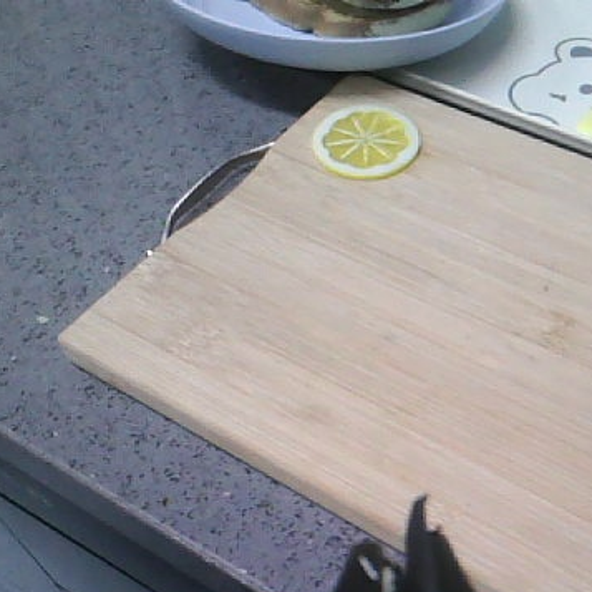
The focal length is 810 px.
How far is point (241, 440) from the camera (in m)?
0.332
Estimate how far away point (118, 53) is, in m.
0.515
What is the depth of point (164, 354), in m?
0.355
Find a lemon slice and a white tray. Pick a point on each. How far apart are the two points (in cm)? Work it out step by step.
Lemon slice: pixel (363, 141), depth ≈ 43.3 cm
White tray: pixel (548, 58), depth ≈ 50.8 cm
Offset in the image plane ≈ 13.3 cm
Depth offset = 50.8 − 43.3 = 7.5 cm
Distance = √(offset in the image plane² + depth offset²) = √(13.3² + 7.5²) = 15.3 cm
